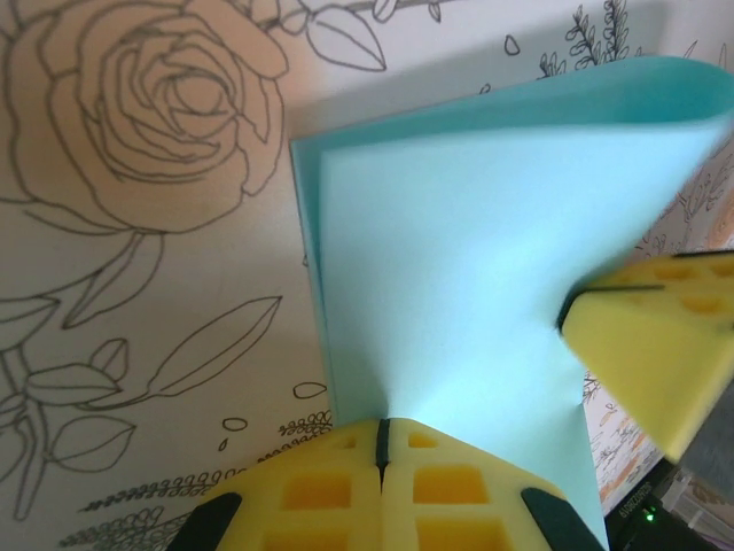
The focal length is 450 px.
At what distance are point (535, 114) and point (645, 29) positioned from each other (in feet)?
0.128

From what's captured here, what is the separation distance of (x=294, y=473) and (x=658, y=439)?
8.5 centimetres

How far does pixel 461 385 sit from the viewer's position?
10.4 centimetres

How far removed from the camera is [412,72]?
0.061m

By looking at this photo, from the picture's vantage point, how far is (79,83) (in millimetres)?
40

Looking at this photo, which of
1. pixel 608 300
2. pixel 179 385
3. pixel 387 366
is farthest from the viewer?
pixel 608 300

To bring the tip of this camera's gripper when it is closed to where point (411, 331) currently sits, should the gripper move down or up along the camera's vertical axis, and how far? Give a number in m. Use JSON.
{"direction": "up", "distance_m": 0.024}

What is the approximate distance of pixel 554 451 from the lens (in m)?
0.162

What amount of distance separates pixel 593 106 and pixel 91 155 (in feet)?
0.269

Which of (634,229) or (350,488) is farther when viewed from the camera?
(634,229)

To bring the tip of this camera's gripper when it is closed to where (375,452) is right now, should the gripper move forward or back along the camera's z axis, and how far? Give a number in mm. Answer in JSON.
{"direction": "back", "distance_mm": 19}

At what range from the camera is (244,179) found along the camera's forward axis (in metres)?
0.053

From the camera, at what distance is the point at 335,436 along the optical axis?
0.081 m

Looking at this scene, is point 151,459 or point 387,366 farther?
point 387,366

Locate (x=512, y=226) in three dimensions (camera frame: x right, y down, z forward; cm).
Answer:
(2.6, -0.9, 8.3)

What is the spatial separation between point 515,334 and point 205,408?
73mm

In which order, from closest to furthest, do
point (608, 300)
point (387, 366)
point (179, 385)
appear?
1. point (179, 385)
2. point (387, 366)
3. point (608, 300)

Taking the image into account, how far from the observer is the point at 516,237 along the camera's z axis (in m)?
0.086

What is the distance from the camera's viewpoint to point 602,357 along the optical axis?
0.111m

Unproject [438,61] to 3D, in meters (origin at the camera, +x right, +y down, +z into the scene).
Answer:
(0.010, -0.030, 0.063)

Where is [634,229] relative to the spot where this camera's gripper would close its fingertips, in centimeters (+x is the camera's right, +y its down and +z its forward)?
(6.7, -4.7, 2.2)

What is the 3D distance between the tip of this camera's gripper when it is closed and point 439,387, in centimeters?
1.7

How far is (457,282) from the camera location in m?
0.084

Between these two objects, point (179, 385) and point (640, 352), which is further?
point (640, 352)

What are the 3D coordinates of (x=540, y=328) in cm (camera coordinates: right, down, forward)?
(4.4, 1.4, 11.5)

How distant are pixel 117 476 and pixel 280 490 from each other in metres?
0.022

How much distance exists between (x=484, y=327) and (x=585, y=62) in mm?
55
